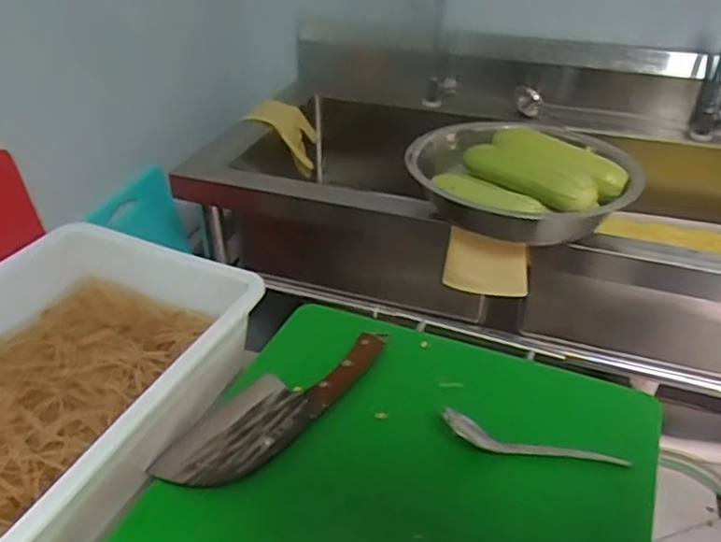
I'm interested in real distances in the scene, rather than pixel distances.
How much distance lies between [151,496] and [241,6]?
4.195 feet

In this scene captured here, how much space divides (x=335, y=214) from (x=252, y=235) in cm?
21.2

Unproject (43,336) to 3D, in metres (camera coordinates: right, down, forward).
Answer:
(-0.345, 0.072, 0.703)

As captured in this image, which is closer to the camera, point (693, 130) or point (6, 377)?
point (6, 377)

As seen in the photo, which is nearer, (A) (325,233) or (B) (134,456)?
(B) (134,456)

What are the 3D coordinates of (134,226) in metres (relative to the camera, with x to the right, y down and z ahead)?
(-0.485, -0.095, 1.390)

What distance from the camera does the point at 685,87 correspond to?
4.371 feet

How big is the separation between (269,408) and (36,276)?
0.330 m

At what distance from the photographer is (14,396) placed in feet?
2.049

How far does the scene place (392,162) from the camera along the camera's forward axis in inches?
63.06

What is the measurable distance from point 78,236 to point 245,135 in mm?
645

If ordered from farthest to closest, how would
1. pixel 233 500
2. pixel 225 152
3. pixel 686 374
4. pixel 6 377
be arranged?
pixel 225 152 → pixel 686 374 → pixel 6 377 → pixel 233 500

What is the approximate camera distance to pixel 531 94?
1462 mm

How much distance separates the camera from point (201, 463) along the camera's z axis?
59.1 cm

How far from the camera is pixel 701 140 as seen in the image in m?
1.337

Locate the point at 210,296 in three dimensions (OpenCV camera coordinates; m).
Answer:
(-0.165, 0.028, 0.710)

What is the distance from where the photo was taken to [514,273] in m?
0.986

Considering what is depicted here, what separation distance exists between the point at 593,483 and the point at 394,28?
1.129 metres

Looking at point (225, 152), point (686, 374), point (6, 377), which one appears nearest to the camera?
point (6, 377)

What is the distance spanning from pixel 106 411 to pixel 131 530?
0.123m

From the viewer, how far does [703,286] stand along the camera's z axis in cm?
92.9

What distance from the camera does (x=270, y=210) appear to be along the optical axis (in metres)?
1.146

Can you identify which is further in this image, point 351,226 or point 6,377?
point 351,226
